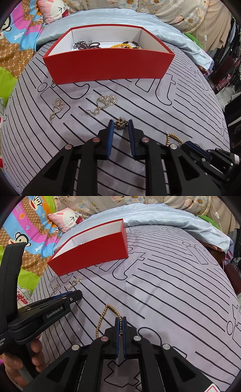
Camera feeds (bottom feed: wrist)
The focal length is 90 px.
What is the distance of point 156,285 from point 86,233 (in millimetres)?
336

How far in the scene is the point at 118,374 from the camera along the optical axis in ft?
0.297

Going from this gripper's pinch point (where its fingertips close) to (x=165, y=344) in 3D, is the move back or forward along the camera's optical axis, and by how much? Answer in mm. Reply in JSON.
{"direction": "back", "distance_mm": 63}

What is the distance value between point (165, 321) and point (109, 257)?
0.174 m

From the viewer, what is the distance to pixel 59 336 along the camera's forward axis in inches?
5.53

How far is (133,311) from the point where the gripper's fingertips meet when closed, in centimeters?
2.4

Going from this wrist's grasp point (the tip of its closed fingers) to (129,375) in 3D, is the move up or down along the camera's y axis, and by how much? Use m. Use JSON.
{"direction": "down", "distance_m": 0.062}

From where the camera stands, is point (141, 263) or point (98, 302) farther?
point (141, 263)

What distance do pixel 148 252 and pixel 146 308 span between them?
0.141m

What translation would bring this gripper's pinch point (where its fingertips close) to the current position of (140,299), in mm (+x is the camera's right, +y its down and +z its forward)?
(29, -34, 14)

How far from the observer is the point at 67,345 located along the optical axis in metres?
0.128

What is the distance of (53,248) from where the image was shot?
403 millimetres

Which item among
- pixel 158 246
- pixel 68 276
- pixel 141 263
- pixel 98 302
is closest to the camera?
pixel 98 302

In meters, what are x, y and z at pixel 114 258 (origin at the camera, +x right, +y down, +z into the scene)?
(-0.016, -0.090, 0.204)

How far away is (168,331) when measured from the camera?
0.107 m

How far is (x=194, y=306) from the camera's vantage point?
111mm

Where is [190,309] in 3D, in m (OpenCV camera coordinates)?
(0.104, 0.018, 0.111)

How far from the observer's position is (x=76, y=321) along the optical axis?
152mm

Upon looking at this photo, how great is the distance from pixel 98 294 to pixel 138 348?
0.126m

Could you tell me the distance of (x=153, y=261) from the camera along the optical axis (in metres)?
0.177

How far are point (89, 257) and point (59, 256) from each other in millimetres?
85

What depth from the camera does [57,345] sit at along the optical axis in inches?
5.16

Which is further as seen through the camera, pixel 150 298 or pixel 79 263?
pixel 79 263

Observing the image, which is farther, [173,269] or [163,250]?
[163,250]

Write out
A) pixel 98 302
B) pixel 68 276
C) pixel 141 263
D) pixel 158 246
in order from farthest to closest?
1. pixel 68 276
2. pixel 158 246
3. pixel 141 263
4. pixel 98 302

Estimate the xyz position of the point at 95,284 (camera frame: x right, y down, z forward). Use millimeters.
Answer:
(-52, -27, 185)

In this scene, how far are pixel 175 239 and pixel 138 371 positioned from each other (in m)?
0.329
